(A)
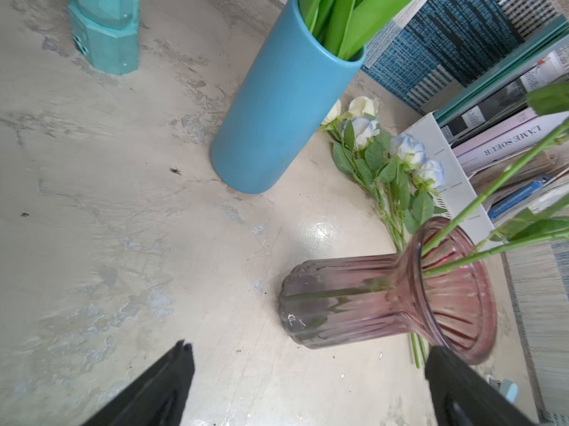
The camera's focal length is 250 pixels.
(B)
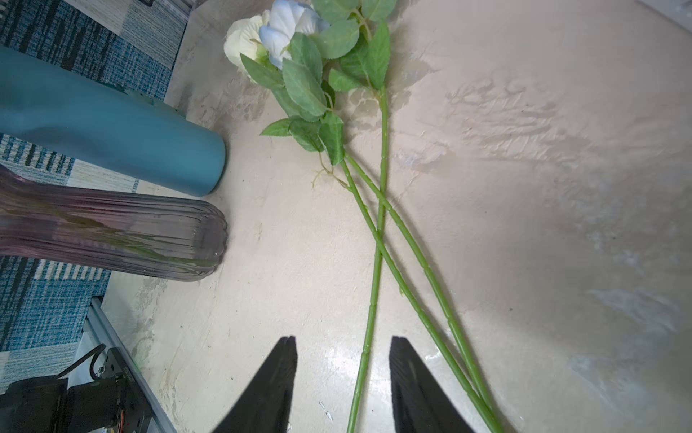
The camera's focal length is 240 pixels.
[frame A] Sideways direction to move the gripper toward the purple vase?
Right.
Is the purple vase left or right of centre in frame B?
Left.
